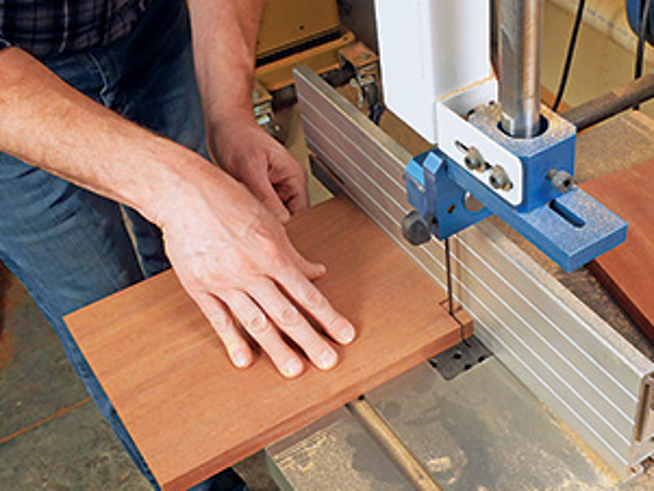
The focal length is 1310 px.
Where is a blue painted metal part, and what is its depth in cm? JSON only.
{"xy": [542, 200], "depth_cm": 92.5}
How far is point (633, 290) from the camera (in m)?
1.10
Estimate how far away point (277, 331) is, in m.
1.07
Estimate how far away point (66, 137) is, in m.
1.09
